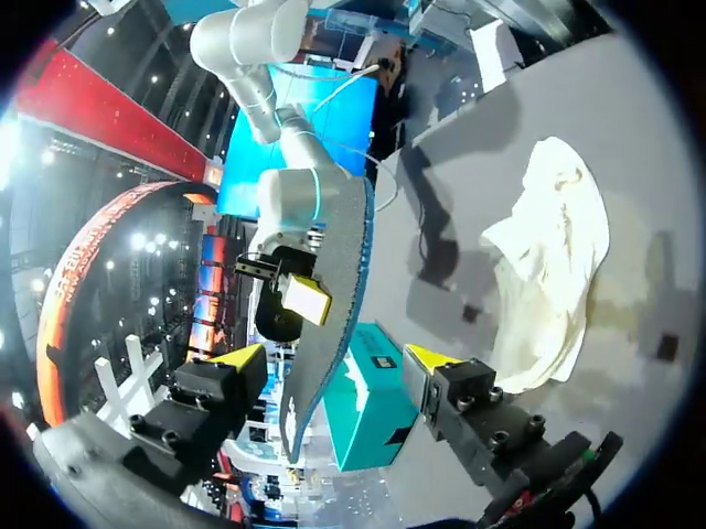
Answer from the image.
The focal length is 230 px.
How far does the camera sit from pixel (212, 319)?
Depth: 6.473 metres.

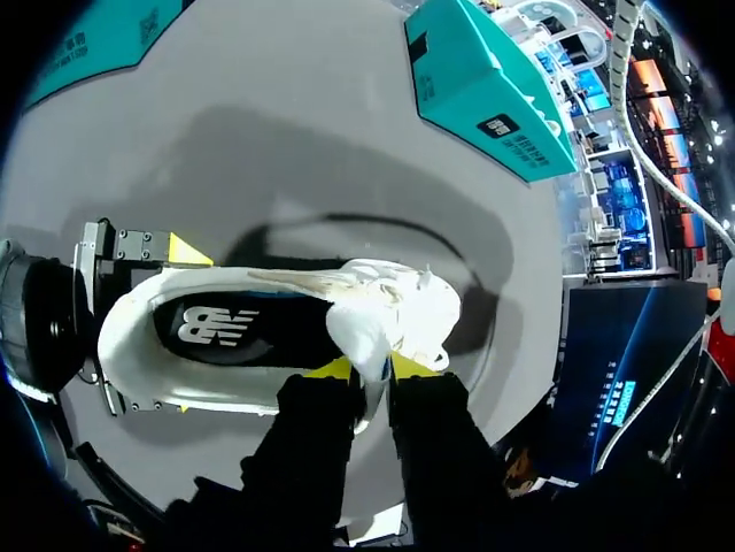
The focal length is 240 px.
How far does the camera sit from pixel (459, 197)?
Depth: 0.327 metres.

